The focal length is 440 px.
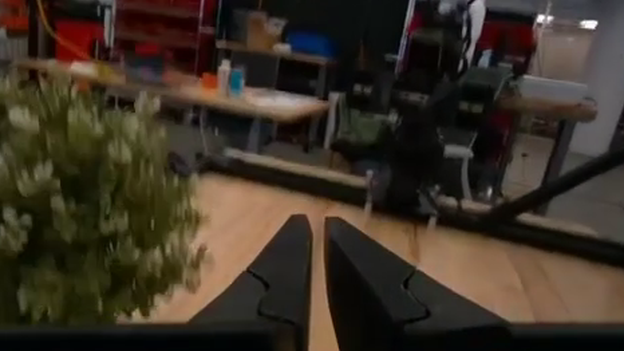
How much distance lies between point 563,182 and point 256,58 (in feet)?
10.337

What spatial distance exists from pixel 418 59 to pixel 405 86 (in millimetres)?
41

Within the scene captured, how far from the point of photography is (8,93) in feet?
0.709

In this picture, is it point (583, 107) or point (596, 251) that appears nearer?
point (596, 251)

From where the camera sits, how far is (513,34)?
142.95 inches

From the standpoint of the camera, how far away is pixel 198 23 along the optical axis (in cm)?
415.0

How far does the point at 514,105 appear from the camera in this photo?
230.8cm

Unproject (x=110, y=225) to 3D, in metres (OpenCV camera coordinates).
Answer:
(-0.099, 0.025, 0.206)

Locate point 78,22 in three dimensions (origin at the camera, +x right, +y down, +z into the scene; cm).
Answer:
(-151.3, -99.3, 265.4)

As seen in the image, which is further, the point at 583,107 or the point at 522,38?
the point at 522,38

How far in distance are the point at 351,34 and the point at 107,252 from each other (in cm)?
435.0

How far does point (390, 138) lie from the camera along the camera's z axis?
0.744 metres

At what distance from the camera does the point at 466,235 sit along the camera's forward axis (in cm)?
73.1

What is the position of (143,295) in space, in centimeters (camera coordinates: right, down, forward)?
(-8.9, 6.3, 22.4)

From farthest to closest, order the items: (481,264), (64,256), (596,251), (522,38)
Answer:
(522,38)
(596,251)
(481,264)
(64,256)

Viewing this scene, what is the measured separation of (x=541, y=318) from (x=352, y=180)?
1.428 ft

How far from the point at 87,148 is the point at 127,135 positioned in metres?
0.026

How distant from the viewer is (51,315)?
0.190 metres

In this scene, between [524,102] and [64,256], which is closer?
[64,256]

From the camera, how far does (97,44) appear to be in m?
2.626

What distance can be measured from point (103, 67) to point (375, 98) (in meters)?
2.278

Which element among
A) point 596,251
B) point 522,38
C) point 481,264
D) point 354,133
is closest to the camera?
point 481,264

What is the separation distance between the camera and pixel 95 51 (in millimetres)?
2591
